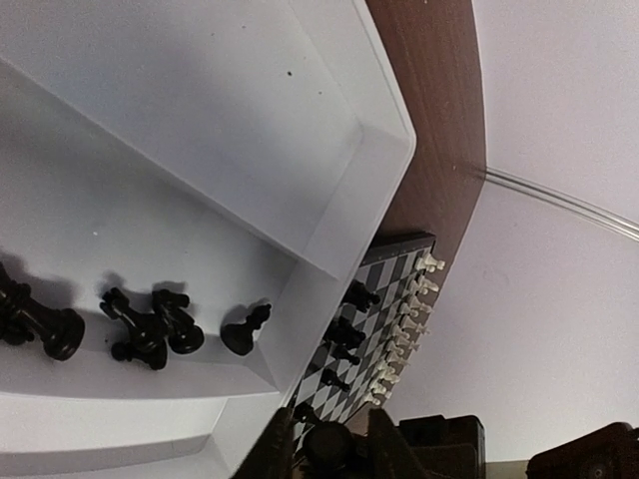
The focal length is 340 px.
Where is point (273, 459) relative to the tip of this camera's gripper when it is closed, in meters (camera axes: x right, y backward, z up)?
(-0.013, 0.030, 0.007)

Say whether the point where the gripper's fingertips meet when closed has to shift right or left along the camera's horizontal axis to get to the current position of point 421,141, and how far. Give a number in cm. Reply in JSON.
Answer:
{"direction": "right", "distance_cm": 9.6}

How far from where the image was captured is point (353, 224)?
209 millimetres

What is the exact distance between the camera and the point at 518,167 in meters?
0.709

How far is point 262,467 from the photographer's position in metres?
0.061

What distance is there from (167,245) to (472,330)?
0.766 metres

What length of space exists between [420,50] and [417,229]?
8.81 inches

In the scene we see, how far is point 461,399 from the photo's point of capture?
709 mm

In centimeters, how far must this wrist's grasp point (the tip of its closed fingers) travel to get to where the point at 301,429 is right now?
24.4

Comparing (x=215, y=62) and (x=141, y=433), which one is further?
(x=141, y=433)

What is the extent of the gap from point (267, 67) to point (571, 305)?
83.4 centimetres

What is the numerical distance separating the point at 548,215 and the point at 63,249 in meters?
0.922

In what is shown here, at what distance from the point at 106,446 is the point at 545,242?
895 millimetres

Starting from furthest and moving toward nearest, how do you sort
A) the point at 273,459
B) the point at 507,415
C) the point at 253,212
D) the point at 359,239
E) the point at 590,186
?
1. the point at 507,415
2. the point at 590,186
3. the point at 359,239
4. the point at 253,212
5. the point at 273,459

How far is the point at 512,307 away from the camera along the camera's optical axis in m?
0.719

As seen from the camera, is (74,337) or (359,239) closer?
(74,337)

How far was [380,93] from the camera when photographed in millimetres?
171

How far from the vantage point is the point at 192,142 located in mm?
123

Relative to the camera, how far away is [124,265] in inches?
4.55

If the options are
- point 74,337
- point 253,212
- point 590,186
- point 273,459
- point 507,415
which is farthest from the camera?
point 507,415

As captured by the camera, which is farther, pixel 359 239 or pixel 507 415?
pixel 507 415

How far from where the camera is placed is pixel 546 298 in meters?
0.689

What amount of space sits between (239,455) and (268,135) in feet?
0.652

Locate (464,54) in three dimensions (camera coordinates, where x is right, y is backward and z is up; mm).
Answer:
(173, -355, 248)

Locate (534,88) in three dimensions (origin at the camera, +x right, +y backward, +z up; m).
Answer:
(0.345, -0.447, 0.270)

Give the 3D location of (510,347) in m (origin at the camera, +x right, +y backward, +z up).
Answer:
(0.432, -0.696, -0.234)

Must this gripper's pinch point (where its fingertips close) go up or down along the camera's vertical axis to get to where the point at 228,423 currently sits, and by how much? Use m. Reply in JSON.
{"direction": "down", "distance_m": 0.064}
